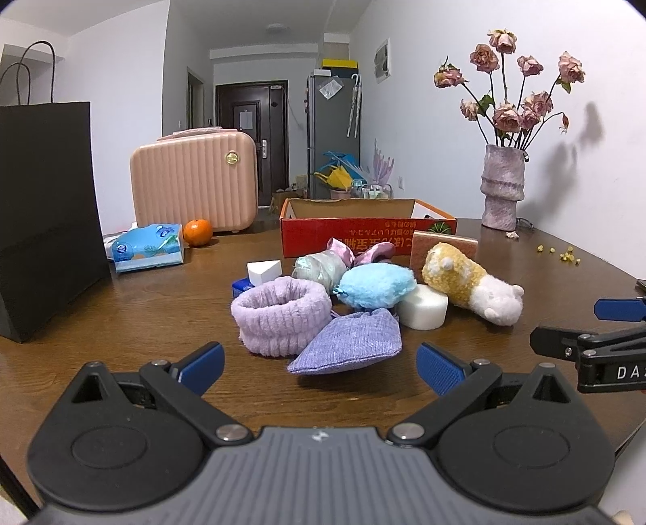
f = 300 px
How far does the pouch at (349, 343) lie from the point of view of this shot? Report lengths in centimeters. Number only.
23.2
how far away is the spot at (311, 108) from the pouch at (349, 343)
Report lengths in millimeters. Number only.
3225
